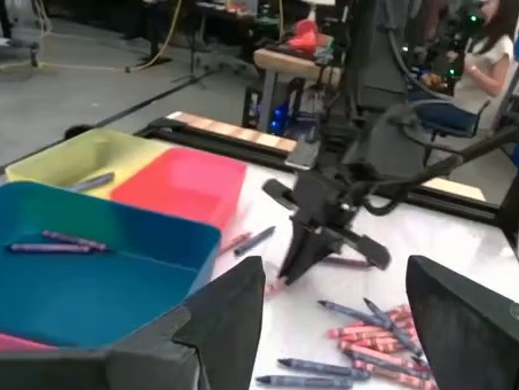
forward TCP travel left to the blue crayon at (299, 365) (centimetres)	20.4
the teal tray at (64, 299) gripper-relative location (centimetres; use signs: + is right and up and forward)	(-26.1, -16.6, 23.7)
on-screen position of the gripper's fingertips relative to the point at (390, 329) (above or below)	above
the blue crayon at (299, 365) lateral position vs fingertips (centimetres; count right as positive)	-1.2
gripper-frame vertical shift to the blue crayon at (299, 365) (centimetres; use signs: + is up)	-22.0
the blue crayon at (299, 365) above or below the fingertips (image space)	below
